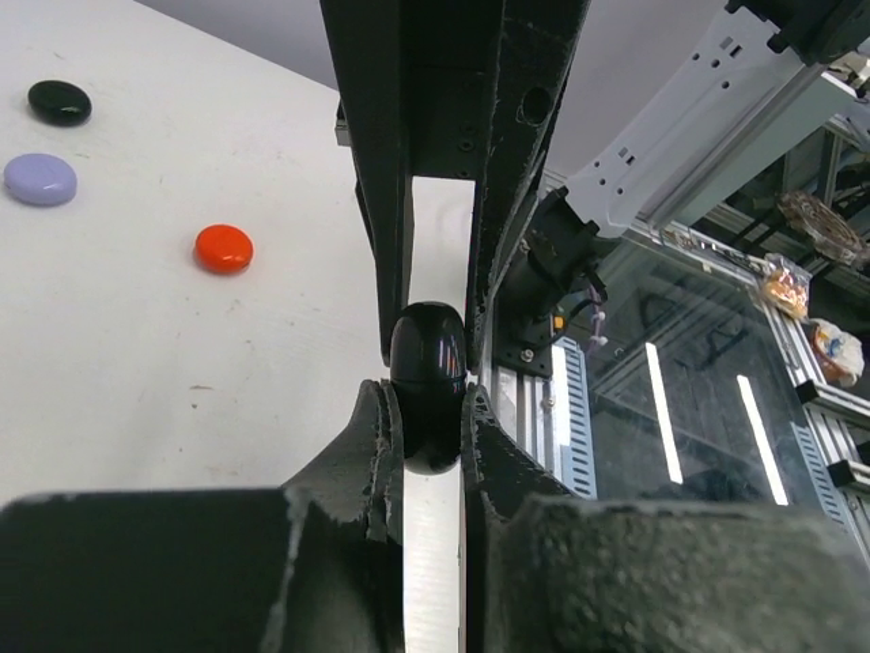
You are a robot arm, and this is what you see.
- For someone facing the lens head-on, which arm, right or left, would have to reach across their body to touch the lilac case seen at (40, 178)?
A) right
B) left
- B)
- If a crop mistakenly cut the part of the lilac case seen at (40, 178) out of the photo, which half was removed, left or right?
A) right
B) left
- B)
